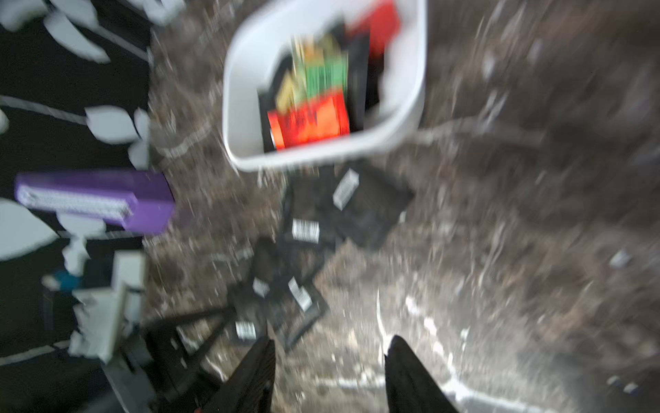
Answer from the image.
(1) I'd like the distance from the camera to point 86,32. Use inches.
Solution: It's 20 inches away.
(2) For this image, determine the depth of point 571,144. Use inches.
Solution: Point 571,144 sits about 7 inches away.
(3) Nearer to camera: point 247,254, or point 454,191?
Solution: Point 454,191.
